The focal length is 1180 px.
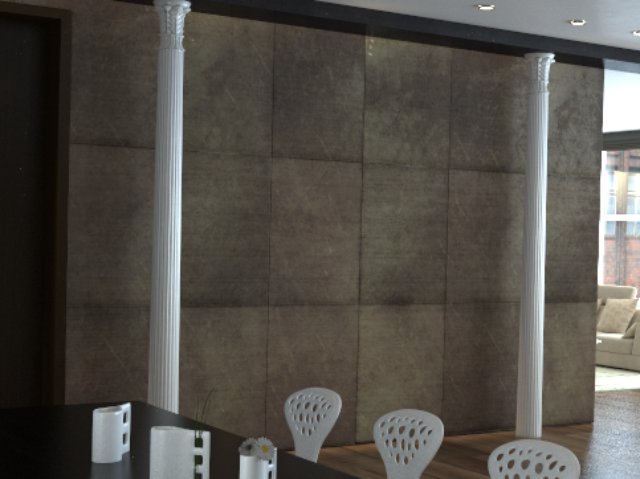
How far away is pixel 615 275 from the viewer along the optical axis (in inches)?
624

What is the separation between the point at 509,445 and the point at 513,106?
17.9 feet

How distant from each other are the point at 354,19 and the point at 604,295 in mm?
7801

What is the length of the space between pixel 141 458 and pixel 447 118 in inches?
205

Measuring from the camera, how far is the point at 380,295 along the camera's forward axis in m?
8.41

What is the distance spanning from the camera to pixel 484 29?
27.2ft

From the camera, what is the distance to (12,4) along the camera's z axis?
7088 mm

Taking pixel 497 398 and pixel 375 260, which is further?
pixel 497 398

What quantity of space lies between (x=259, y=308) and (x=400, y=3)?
2.22 metres

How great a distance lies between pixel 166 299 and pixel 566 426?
3.71m

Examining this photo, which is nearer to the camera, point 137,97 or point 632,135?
point 137,97

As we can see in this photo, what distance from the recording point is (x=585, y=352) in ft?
30.8

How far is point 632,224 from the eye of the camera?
1558cm

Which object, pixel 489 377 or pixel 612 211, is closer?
pixel 489 377

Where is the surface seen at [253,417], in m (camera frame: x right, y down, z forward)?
(-0.44, 1.20, 7.92)

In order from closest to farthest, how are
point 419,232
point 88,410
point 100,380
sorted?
point 88,410, point 100,380, point 419,232

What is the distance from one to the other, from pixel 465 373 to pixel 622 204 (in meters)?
7.80

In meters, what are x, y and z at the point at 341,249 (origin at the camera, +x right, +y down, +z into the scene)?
(0.15, 0.07, 8.23)

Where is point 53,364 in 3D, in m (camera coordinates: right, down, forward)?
(-1.61, 0.76, 7.26)

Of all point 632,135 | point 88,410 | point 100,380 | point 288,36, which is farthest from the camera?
point 632,135

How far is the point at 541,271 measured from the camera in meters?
8.75

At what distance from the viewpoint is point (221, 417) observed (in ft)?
25.6

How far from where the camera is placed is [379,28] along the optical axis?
7949mm
